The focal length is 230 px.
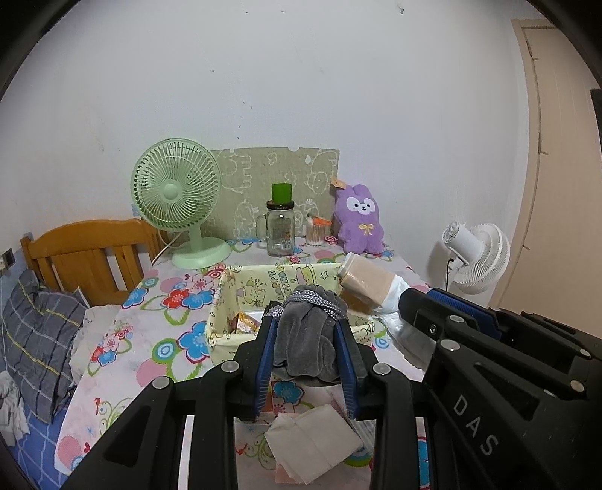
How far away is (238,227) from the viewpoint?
709mm

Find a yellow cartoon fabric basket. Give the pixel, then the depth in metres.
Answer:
[263,281], 0.370 metres

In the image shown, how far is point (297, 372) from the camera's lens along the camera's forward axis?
0.329ft

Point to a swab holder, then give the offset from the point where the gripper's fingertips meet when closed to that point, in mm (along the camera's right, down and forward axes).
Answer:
(316,232), offset (38, -125, 539)

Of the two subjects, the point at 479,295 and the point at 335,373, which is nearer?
the point at 335,373

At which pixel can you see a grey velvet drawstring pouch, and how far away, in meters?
(307,336), 0.110 meters

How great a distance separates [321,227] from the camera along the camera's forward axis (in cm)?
65.8

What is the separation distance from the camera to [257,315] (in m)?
0.385

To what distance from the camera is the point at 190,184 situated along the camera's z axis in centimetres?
41.8

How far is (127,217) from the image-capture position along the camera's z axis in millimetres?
611

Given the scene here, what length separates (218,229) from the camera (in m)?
0.700

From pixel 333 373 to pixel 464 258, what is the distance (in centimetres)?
82.8

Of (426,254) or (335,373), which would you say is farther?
(426,254)

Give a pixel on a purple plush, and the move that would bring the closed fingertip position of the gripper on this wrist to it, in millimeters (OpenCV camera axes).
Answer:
[359,219], offset (158, -158, 495)

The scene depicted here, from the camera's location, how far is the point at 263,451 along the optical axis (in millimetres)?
194

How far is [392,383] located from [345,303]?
0.066 m

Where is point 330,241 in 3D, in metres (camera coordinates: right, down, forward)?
(0.082, -0.069, 0.712)

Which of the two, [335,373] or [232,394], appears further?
[335,373]

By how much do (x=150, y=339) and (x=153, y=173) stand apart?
331 millimetres

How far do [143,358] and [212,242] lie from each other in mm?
413

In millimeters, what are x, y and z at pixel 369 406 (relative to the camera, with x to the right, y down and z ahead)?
(21, 46, 62)

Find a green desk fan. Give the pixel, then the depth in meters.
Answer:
(177, 200), 0.422 meters
